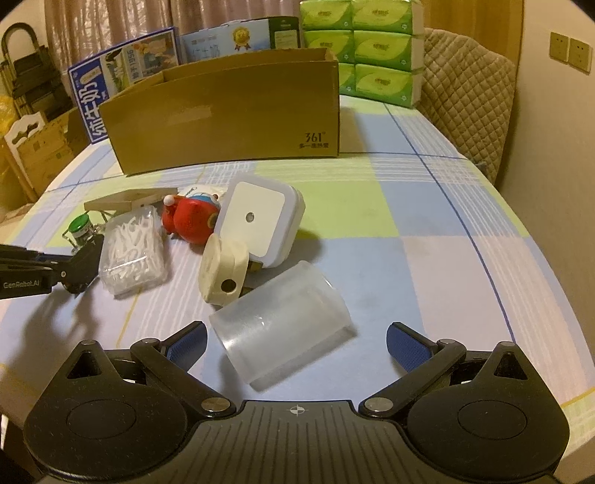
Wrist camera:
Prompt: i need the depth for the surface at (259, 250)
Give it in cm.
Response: Approx. 19.7cm

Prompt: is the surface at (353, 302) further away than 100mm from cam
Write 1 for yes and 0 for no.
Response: 1

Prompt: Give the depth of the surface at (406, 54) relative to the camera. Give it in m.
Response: Approx. 0.402m

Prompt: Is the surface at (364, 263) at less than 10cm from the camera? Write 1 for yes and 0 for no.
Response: 0

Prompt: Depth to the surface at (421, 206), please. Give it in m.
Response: Approx. 0.263m

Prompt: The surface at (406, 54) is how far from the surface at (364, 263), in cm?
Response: Approx. 46.6cm

